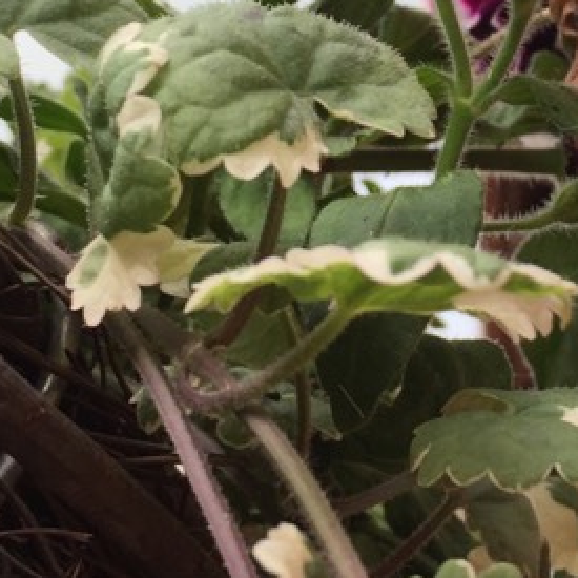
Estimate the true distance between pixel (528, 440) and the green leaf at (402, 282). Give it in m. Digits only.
0.046
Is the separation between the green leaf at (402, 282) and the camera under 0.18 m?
no
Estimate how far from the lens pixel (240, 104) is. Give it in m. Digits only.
0.358
